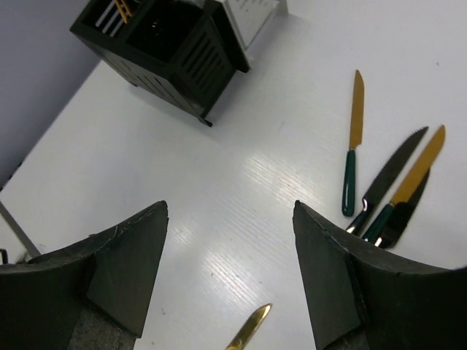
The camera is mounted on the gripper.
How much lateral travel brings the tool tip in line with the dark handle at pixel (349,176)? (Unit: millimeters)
right: 137
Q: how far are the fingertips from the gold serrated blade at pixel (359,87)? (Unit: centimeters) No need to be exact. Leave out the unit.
31
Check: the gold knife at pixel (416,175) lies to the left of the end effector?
No
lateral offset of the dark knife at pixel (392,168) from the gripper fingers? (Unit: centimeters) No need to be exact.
right: 19
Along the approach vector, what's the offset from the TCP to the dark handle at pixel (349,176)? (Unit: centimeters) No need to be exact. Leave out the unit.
14
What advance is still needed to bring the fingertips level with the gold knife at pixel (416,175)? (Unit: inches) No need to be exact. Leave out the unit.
5
